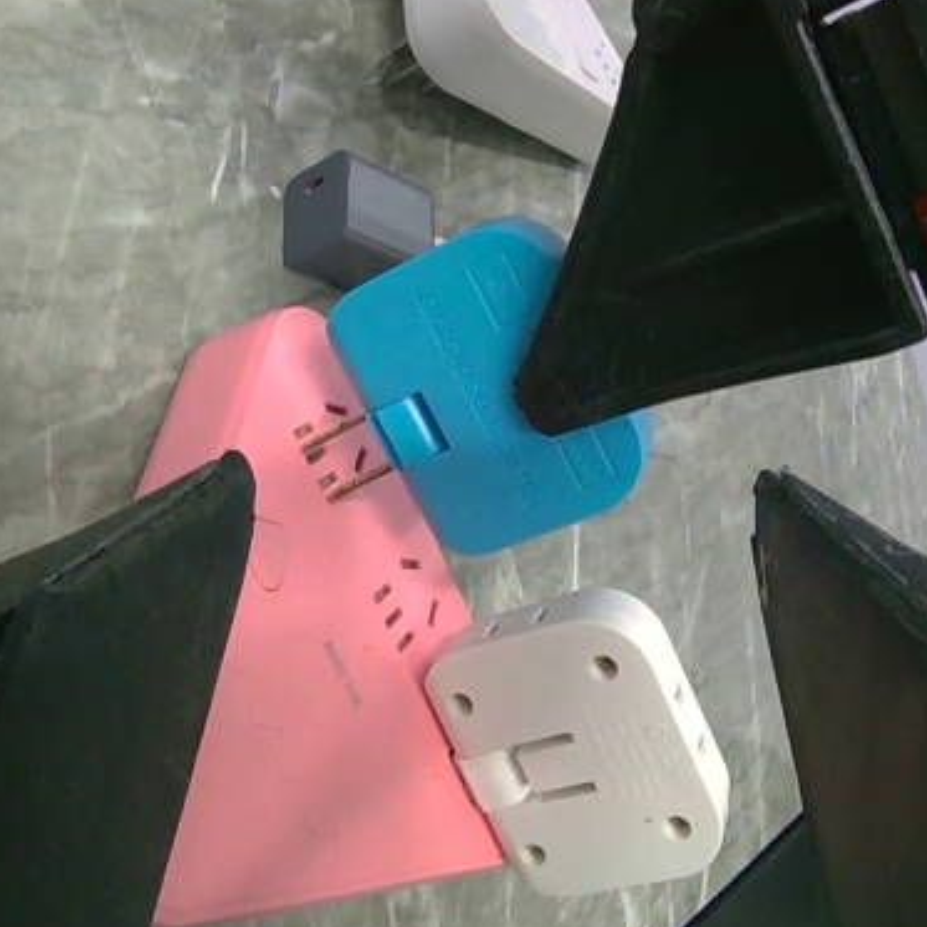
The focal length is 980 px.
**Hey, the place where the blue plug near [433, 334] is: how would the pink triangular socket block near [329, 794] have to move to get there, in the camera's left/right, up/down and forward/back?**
right by 19 millimeters, then up by 91 millimeters, then forward by 11 millimeters

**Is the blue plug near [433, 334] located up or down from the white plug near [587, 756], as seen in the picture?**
up

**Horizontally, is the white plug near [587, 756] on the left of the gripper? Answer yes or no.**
no

